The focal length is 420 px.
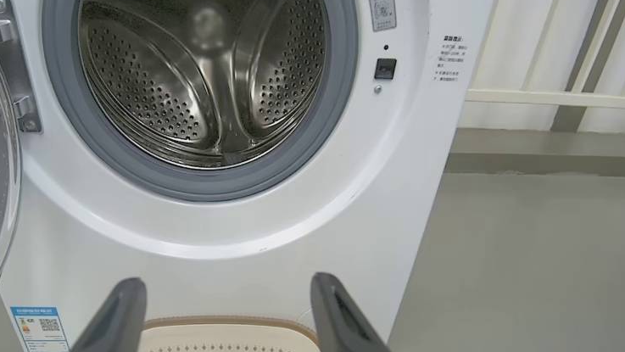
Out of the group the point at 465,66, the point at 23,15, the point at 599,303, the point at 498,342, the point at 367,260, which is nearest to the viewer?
the point at 23,15

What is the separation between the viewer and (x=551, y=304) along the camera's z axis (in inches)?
34.61

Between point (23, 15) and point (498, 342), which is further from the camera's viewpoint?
point (498, 342)

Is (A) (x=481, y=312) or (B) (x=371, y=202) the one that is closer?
(B) (x=371, y=202)

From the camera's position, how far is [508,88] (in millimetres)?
1534

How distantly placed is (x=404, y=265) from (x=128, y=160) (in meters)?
0.393

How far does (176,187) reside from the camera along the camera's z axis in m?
0.504

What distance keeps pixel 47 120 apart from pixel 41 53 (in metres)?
0.072

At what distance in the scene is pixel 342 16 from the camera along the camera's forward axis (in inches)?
17.79

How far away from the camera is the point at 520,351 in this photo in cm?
75.1

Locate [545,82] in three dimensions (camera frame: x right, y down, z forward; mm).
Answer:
(776, -308, 1575)

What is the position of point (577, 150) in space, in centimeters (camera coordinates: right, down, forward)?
(87.6, -7.9, 155.9)

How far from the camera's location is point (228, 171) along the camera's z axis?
20.54 inches

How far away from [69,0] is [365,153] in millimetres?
360

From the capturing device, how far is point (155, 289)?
540 mm

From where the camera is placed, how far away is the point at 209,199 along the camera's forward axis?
1.705 feet

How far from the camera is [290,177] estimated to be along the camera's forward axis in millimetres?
530

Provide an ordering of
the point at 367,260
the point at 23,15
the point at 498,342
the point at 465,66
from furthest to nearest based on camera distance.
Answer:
the point at 498,342 → the point at 367,260 → the point at 465,66 → the point at 23,15

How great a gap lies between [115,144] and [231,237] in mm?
188

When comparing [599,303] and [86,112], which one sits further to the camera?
[599,303]

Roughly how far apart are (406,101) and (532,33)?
118.0 cm

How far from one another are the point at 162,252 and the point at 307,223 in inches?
7.61

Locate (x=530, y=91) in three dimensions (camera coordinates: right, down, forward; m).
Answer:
(0.705, -0.272, 1.525)
